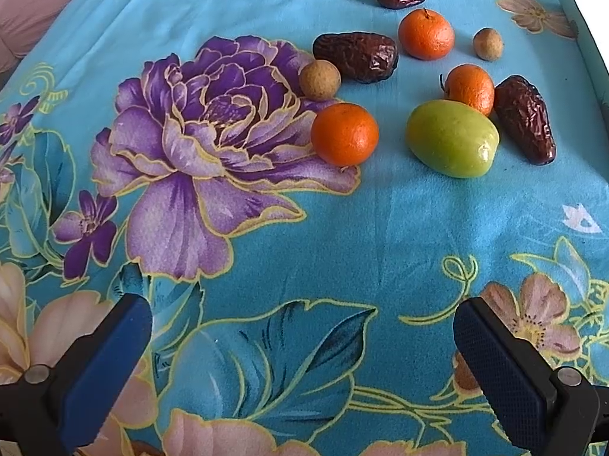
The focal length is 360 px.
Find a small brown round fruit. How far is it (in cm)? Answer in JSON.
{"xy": [321, 79], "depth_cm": 21.3}
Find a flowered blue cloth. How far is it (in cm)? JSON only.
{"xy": [301, 381], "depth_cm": 14.1}
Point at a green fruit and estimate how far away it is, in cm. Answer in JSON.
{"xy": [446, 135], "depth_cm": 16.9}
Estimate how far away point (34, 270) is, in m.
0.184
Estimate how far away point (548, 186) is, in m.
0.174
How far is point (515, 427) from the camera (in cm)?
6.3
